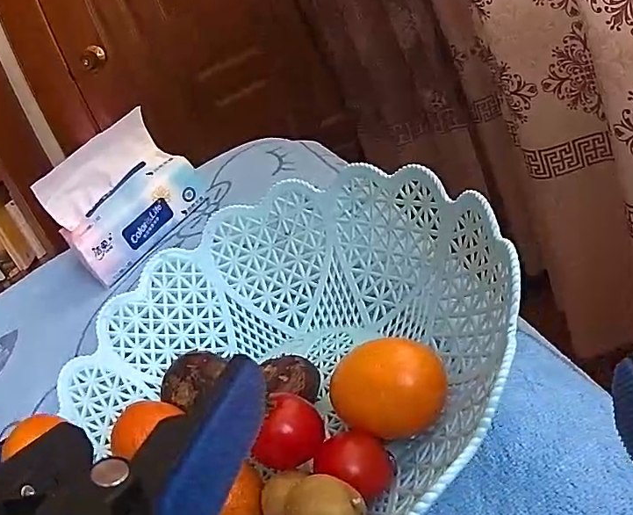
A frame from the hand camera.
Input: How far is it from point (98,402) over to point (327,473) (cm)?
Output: 13.1 centimetres or so.
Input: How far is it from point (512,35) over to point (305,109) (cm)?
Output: 82.0 centimetres or so.
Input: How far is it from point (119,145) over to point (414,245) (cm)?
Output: 33.3 centimetres or so.
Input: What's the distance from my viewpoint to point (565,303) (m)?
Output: I'd estimate 0.848 metres.
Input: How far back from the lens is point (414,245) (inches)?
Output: Somewhere near 9.4 inches.
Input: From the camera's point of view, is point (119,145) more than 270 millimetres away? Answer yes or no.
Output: yes
